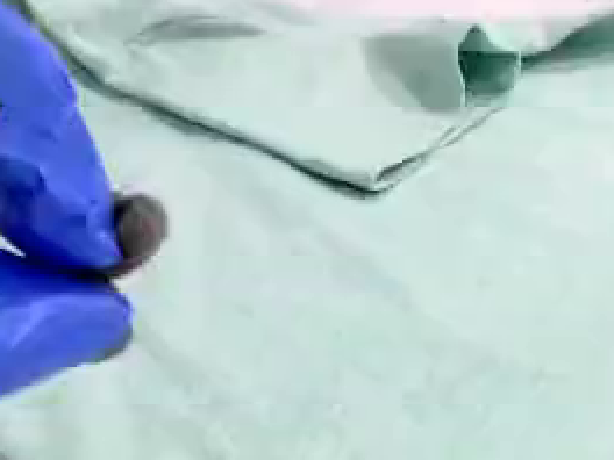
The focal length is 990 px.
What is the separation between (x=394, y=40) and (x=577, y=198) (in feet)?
0.23

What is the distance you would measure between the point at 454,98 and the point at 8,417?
0.14 m

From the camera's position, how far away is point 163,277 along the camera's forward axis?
0.625 feet

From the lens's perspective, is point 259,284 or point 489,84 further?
point 489,84

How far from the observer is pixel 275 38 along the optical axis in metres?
0.27

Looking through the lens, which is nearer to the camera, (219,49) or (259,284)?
(259,284)

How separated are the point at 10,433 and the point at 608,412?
10.0 cm

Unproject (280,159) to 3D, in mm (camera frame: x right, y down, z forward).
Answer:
(-6, -17, 223)

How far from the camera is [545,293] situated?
19.6 centimetres

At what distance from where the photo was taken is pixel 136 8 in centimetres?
27.0

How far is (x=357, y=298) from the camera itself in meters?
0.19

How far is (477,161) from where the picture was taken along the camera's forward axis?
236mm

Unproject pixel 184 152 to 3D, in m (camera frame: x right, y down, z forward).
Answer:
(-0.027, -0.019, 0.224)

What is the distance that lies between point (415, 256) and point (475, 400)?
4.3cm

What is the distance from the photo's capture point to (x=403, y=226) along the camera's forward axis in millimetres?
212

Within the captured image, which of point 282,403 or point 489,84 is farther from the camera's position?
point 489,84

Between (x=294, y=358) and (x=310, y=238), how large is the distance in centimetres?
3.8

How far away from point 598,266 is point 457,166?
0.04 m

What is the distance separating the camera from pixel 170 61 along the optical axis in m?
0.26

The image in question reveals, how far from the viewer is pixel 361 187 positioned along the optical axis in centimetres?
22.3

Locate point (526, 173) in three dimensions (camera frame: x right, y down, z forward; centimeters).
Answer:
(4.9, -1.4, 23.3)
